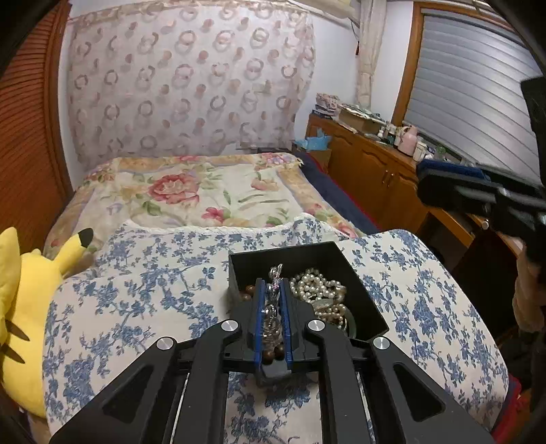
Camera-to-blue-floral quilt located at column 136, row 293 range (cm)?
20.9cm
the black box located at column 356, row 290 vs the bed located at column 191, row 191, which is further away
the bed
The spot at pixel column 226, row 105 is how far from the camera (cm)?
160.0cm
the depth at the spot at pixel column 368, row 147 (cm)?
139.8cm
Work out which of the spot at pixel column 328, row 265 and the spot at pixel column 328, row 226 is closer to the camera.
the spot at pixel column 328, row 265
Which is nearer in depth, the spot at pixel column 192, row 352 or the spot at pixel column 329, row 409?
the spot at pixel column 329, row 409
